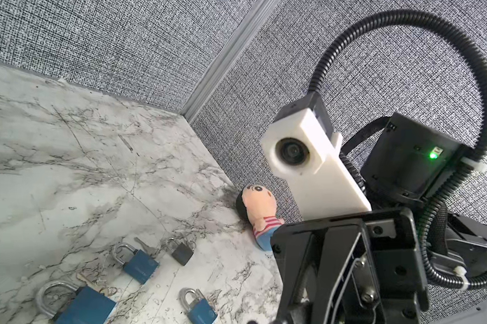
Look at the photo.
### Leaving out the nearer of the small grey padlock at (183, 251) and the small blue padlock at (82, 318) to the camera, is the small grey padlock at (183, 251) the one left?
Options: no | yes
yes

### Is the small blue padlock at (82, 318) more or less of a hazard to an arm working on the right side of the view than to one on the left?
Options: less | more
less

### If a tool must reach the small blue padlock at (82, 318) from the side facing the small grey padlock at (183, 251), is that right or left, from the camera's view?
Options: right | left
right

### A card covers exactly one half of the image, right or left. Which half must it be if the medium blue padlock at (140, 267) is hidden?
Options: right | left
left

